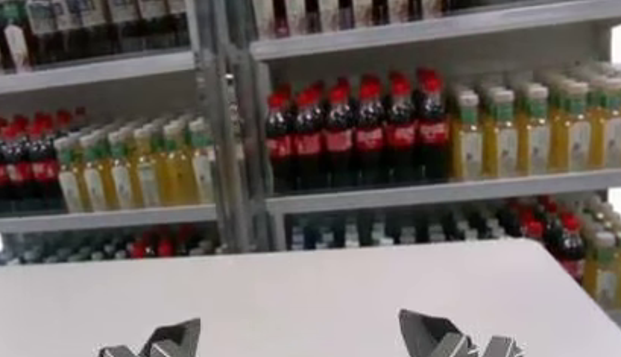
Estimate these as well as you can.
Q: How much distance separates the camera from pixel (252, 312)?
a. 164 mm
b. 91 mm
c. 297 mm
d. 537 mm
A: d. 537 mm
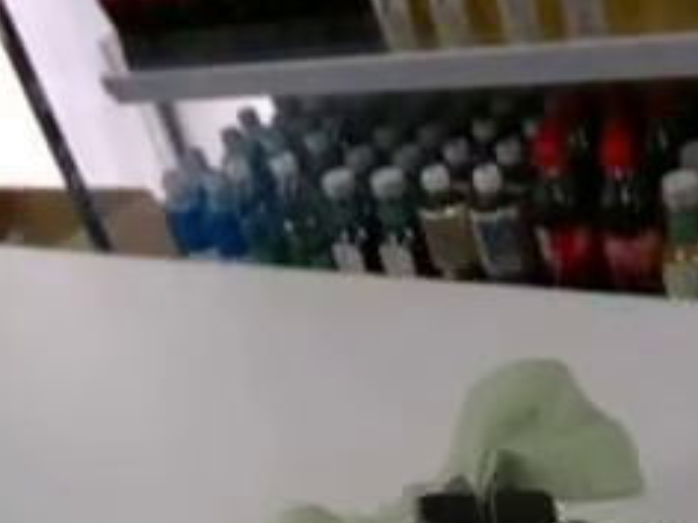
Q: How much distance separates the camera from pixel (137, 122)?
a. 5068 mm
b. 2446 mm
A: b. 2446 mm
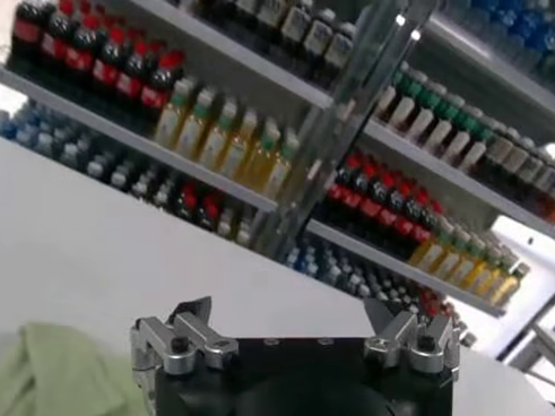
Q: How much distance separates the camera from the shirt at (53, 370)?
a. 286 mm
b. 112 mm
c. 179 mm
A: a. 286 mm
